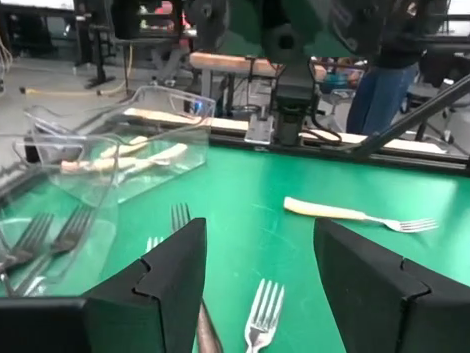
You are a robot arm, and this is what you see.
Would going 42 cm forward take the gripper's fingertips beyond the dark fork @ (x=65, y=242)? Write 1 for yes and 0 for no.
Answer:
1
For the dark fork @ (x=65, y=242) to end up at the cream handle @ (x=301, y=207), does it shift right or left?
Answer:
right
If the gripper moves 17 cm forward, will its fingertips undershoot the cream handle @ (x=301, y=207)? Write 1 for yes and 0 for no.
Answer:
1
